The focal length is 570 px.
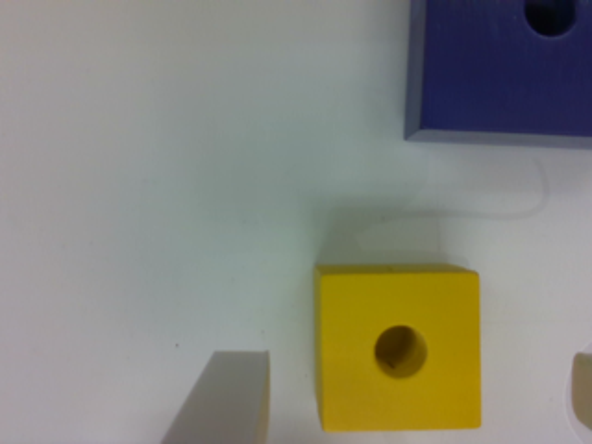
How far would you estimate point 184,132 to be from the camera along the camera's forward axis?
0.632 ft

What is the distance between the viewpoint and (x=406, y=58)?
195 millimetres

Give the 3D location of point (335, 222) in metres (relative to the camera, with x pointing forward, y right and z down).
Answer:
(0.195, 0.013, 0.001)

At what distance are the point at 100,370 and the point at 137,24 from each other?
0.383 feet

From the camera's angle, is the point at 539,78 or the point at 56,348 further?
the point at 56,348

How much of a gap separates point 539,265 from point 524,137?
0.047 meters

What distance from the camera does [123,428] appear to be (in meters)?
0.192

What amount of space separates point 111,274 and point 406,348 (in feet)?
0.327

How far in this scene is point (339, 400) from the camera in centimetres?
16.5

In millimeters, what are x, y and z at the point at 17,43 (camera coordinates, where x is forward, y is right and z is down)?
(190, -93, -59)

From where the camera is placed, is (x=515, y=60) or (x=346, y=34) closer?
(x=515, y=60)

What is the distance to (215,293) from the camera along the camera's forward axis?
0.634 ft

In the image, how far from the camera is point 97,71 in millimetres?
191

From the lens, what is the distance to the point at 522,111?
170mm

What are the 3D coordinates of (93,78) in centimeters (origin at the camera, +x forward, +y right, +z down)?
(19.1, -6.8, -4.8)

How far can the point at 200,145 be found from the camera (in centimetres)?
19.3

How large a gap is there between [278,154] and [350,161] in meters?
0.025

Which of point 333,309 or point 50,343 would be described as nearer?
point 333,309

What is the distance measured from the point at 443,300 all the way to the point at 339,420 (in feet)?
0.151

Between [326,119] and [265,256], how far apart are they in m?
0.051

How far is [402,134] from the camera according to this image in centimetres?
19.6
